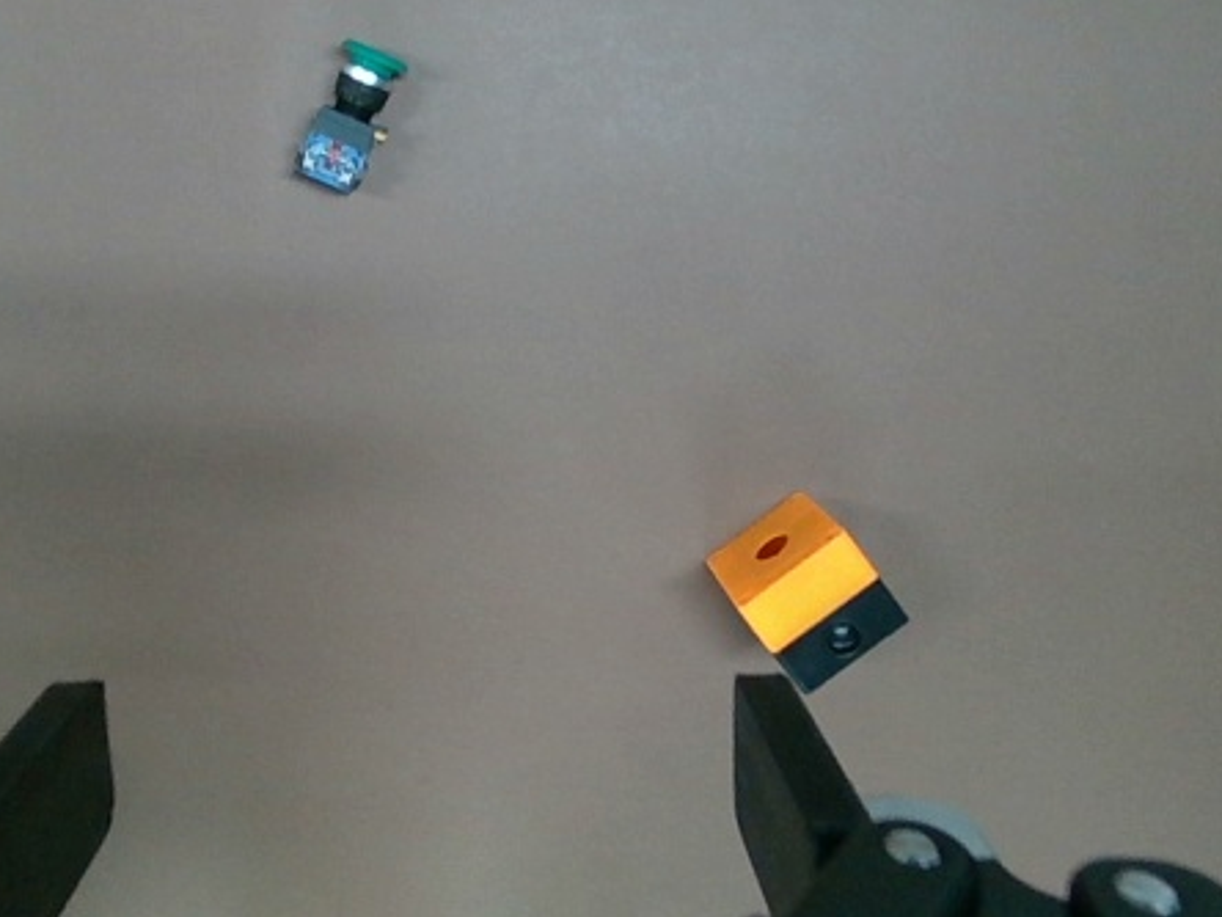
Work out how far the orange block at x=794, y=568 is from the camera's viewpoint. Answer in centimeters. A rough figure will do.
57
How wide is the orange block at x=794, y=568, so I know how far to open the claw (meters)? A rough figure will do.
0.07
